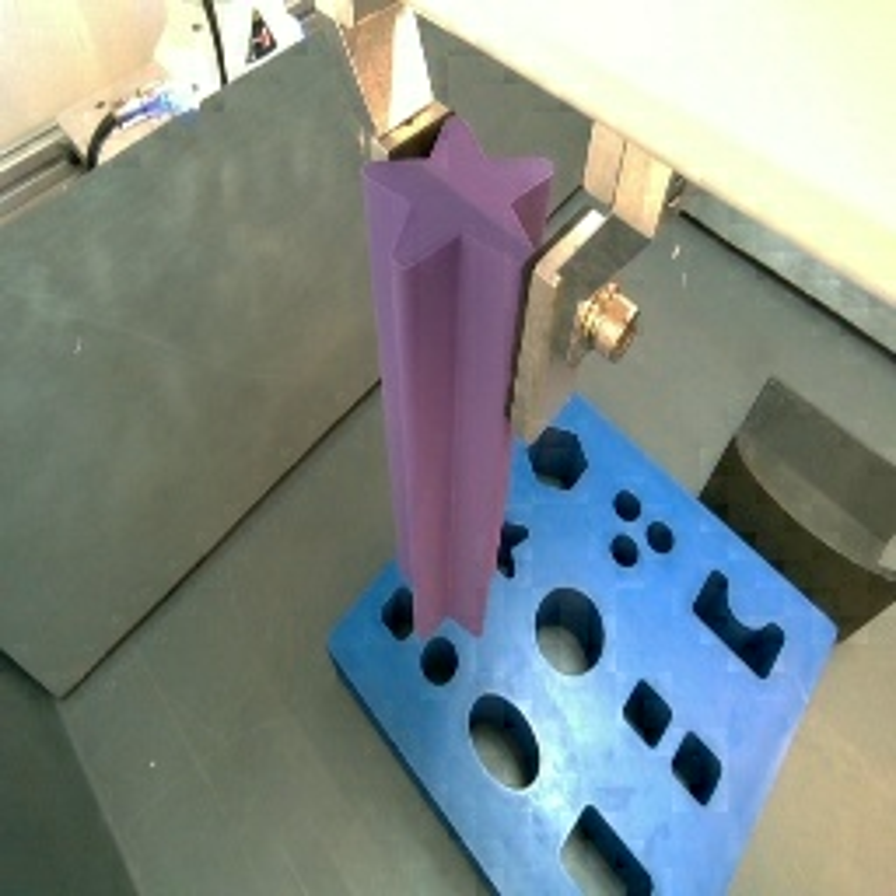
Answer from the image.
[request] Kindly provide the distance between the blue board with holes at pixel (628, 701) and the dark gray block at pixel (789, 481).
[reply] Approximately 18.9 centimetres.
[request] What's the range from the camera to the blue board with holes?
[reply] Approximately 33.9 centimetres.
